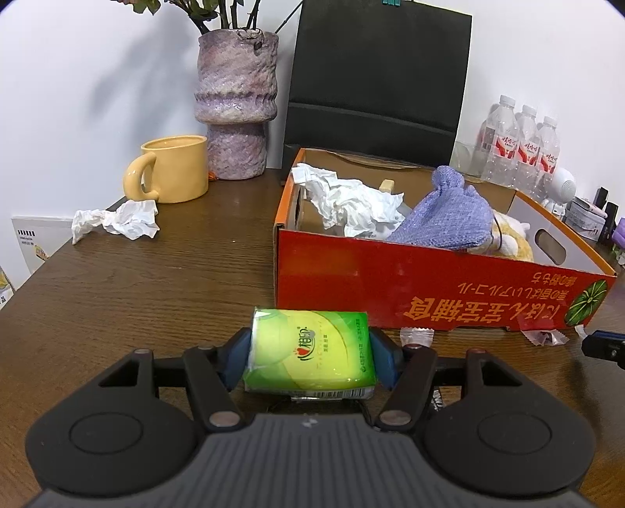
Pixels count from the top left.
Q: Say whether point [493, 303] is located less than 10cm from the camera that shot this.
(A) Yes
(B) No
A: B
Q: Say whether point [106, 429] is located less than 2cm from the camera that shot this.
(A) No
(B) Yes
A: A
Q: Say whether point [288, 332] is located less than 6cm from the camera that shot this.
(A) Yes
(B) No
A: B
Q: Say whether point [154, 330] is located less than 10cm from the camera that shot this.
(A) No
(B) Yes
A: A
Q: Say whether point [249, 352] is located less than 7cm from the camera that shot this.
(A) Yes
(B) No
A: B
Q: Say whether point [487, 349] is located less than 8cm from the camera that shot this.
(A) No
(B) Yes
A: A
